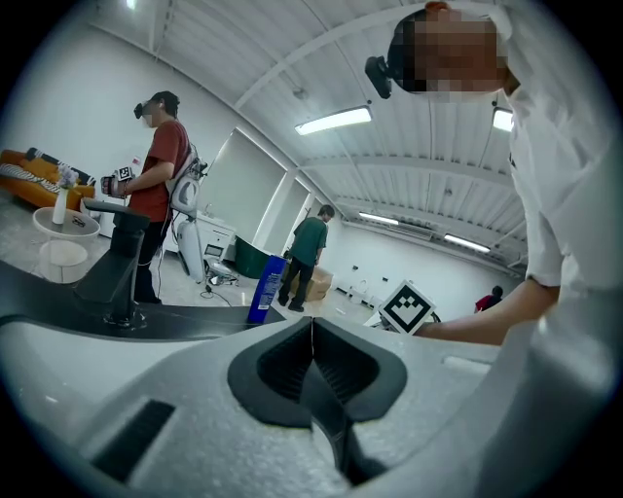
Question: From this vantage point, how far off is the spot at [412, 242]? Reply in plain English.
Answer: 4.4 m.

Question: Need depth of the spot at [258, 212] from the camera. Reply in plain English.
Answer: Around 3.3 m.

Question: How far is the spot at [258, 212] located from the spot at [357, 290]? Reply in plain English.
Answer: ~3.9 m

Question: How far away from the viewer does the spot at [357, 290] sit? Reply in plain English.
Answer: Depth: 4.7 m.

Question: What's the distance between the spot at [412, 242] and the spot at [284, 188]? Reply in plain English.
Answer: Somewhere around 4.4 m.

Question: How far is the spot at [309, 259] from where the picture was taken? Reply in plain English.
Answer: Estimated at 2.2 m.

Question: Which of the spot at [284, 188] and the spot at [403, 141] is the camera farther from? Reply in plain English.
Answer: My answer is the spot at [284, 188].

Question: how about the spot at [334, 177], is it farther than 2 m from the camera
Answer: Yep.

